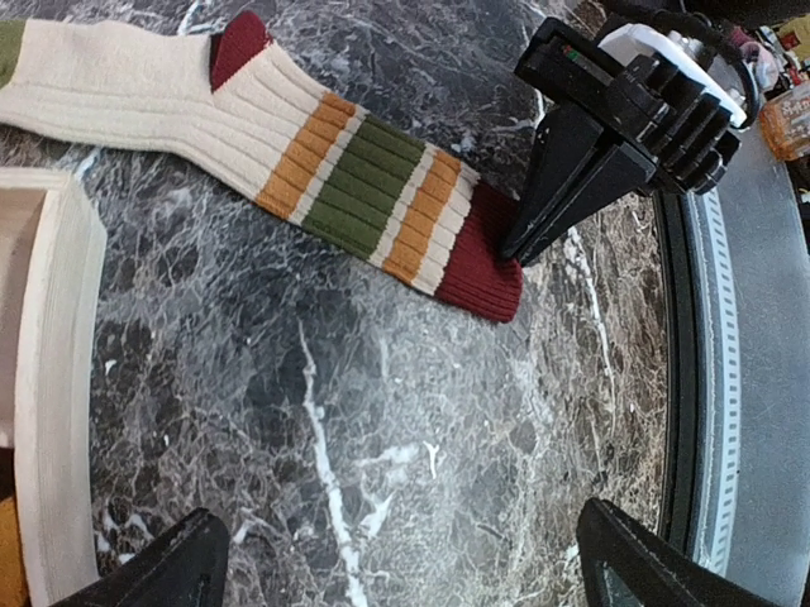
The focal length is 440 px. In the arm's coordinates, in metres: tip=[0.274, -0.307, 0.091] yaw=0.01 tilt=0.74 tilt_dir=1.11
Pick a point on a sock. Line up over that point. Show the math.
Sock: pixel (223, 100)
Where the gripper would land: (329, 482)
Offset right in the picture ≈ -0.056 m
Offset up in the picture ≈ 0.159 m
Picture right, in the arm's axes = (cos(yaw), sin(yaw)) = (cos(0.01), sin(0.01)) = (1.000, 0.010)
Picture up, in the arm's axes = (-sin(yaw), cos(yaw)) = (-0.010, 1.000)
Move = offset right * picture right + offset up * picture up = -0.056 * (1.000, 0.010) + 0.159 * (-0.010, 1.000) = (-0.058, 0.158) m
Goal = tip + move = (0.274, -0.307) + (-0.058, 0.158) = (0.216, -0.149) m
Distance to move = sqrt((-0.058)^2 + 0.158^2) = 0.168 m
Lined up to begin with (within 0.02 m)? 0.168 >= 0.02, so no
